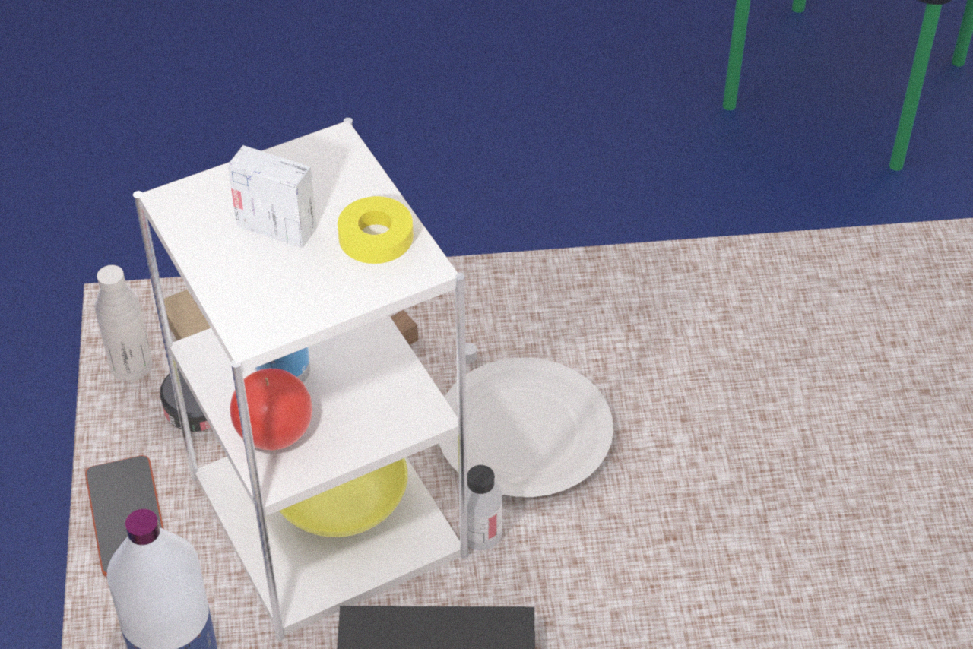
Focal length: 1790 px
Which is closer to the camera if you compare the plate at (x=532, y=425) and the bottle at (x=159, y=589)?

the bottle

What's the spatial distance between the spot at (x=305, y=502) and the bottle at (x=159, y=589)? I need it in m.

about 0.37 meters

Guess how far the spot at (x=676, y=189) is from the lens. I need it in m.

about 3.68 meters

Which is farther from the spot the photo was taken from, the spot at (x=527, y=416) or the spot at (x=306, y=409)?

the spot at (x=527, y=416)

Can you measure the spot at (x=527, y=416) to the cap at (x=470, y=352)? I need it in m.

about 0.11 meters

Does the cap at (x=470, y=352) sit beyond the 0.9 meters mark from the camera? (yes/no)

yes

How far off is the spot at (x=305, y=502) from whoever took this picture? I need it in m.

about 2.03 meters

